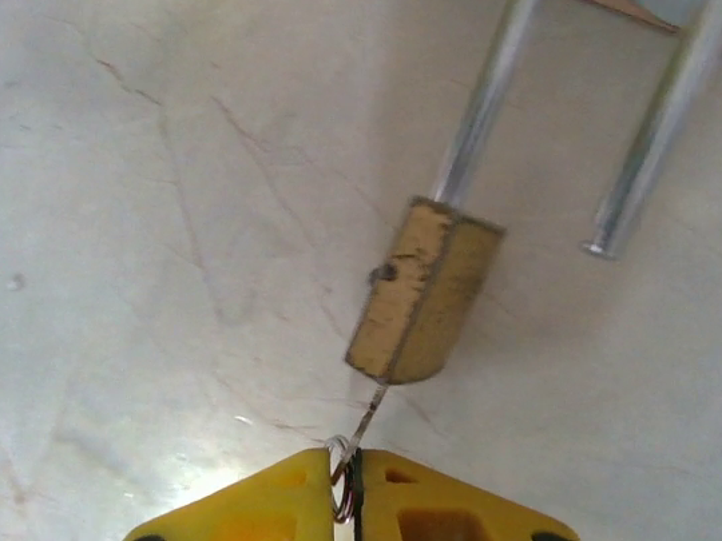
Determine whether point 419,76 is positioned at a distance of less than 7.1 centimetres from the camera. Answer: No.
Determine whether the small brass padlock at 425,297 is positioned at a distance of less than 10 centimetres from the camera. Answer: Yes.
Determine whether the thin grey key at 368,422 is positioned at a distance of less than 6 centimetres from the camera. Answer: No.
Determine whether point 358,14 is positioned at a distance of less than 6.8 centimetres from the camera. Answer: No.
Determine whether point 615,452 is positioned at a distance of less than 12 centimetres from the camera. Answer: Yes.
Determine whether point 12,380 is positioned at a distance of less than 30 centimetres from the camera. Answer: Yes.
